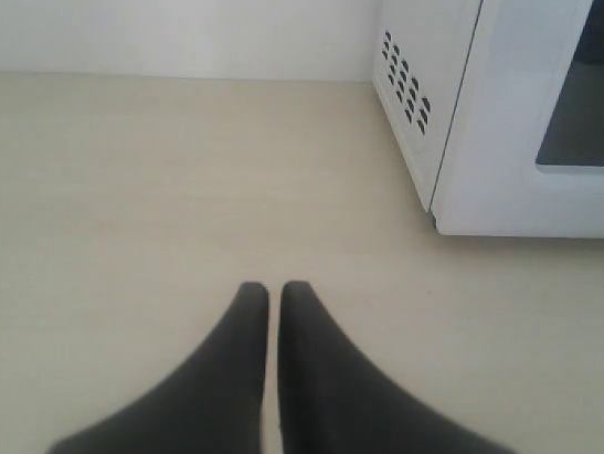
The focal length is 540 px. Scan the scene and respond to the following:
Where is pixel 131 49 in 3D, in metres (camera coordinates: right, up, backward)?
(-0.195, 0.204, -0.609)

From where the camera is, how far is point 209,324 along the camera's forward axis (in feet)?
1.127

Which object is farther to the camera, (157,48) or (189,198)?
(157,48)

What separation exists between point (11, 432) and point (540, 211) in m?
0.359

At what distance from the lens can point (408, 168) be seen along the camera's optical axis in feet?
1.666

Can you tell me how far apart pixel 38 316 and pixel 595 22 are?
1.238 feet

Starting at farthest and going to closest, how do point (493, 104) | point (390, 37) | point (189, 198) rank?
point (390, 37) > point (189, 198) > point (493, 104)

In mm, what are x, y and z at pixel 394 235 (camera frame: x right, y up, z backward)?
(72, -7, -427)

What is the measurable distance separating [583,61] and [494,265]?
152 mm

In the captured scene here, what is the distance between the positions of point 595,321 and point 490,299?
0.213 ft

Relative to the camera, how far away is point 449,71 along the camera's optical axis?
1.258 ft

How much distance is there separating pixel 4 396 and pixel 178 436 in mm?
287

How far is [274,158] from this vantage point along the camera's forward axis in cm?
50.8

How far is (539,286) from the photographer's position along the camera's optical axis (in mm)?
393

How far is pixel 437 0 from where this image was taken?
41.1cm

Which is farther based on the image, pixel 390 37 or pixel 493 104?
pixel 390 37

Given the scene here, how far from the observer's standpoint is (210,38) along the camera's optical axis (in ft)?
1.989

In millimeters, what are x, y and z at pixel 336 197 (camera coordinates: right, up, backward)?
(29, 26, -464)

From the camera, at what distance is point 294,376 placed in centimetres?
7.9

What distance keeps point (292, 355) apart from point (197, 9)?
0.574 metres

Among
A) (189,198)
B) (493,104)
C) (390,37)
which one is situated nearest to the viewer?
(493,104)

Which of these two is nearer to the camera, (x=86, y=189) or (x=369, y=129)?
(x=86, y=189)

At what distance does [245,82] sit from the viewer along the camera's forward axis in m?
0.644
